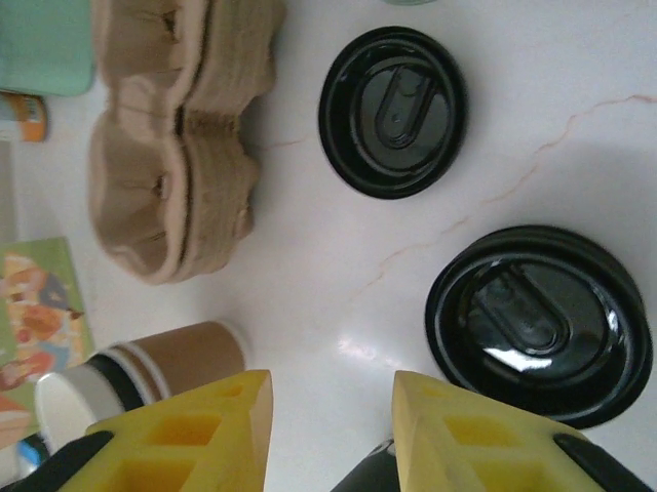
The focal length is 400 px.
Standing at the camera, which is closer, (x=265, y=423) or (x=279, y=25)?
(x=265, y=423)

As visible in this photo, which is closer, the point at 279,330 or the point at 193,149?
the point at 193,149

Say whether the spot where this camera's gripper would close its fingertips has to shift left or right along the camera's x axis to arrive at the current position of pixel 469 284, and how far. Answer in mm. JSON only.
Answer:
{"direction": "right", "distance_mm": 67}

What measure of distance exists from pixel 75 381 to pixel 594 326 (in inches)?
10.93

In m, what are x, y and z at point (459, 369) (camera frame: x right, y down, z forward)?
(0.066, 0.061, 0.199)

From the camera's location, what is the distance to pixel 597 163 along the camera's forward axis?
0.190 meters

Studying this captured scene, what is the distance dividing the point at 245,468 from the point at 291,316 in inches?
9.57

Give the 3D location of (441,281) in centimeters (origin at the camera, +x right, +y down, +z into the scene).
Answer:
(5.5, 1.7, 19.2)

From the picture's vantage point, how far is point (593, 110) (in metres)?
0.187

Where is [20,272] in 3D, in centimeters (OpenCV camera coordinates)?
(-34.6, 2.9, 45.0)

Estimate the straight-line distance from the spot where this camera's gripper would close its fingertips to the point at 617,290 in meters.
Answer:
0.125

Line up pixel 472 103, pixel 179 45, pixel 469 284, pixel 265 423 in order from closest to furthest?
pixel 265 423 < pixel 469 284 < pixel 472 103 < pixel 179 45

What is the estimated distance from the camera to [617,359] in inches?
6.45

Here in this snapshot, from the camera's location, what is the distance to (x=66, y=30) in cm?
36.7

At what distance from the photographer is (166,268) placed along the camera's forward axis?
0.787 feet

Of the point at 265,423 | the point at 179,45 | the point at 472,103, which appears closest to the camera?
the point at 265,423

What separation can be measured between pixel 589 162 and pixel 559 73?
0.148ft

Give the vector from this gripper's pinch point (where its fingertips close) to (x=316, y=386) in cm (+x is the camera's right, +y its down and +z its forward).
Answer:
(-0.9, 7.5, 21.6)

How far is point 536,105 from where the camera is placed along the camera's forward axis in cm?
20.0

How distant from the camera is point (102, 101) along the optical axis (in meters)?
0.403

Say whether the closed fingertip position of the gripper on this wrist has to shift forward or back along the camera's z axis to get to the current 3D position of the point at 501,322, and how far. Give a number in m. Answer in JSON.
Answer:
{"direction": "forward", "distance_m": 0.102}

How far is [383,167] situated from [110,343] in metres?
0.406

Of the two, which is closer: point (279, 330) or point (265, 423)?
point (265, 423)

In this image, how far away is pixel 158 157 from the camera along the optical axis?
28.8 centimetres

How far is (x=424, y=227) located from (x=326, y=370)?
0.134 m

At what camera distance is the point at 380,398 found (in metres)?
0.279

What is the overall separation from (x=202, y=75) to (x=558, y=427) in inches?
8.40
